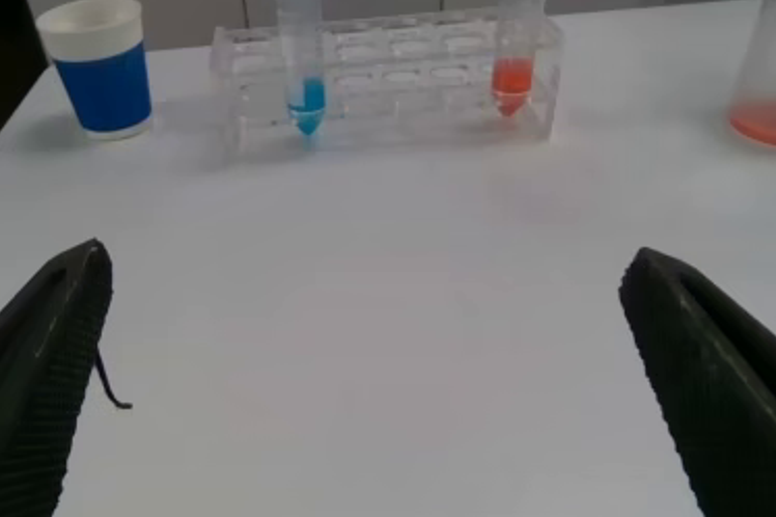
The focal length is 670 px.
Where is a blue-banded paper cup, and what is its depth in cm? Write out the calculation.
Position in the image: (92, 32)
Edge pixels: (58, 73), (145, 64)
Span in pixels = sqrt((145 - 58)^2 + (73 - 64)^2) = 87 px
Real span ≈ 6.4 cm
Depth = focal length * real span / span in pixels = 670 * 6.4 / 87 = 49.3 cm
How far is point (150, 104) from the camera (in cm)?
54.8
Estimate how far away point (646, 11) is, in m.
0.66
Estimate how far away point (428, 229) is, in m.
0.41
